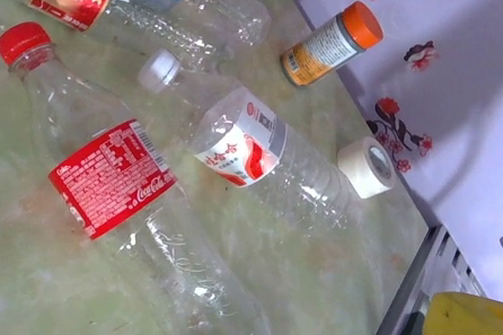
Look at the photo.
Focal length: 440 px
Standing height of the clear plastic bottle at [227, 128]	6.1 cm
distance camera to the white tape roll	49.6 cm
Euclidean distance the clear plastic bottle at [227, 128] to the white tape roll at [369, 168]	23.8 cm
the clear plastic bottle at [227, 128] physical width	6.6 cm
